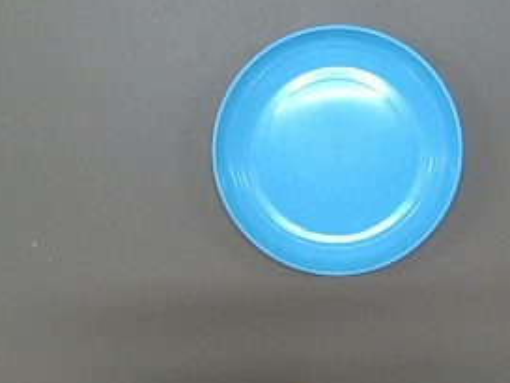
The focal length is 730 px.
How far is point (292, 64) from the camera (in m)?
0.580
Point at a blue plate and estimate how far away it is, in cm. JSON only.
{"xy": [337, 148], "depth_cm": 58.9}
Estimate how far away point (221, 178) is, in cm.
57.5
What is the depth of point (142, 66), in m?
0.592
